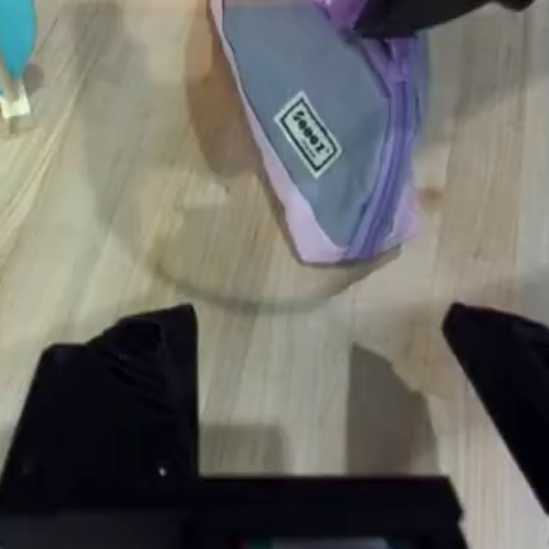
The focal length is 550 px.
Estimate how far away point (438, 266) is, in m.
0.315
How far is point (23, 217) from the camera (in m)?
0.308
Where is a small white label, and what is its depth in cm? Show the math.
Pixel: (307, 131)
Endpoints: (287, 102), (329, 165)
Size in pixels = sqrt((329 - 287)^2 + (165 - 102)^2) = 76 px
True size ≈ 4.0 cm
Depth = focal length * true size / size in pixels = 550 * 4.0 / 76 = 28.9 cm
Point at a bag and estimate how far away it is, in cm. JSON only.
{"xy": [330, 84], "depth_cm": 26.8}
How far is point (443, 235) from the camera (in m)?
0.322
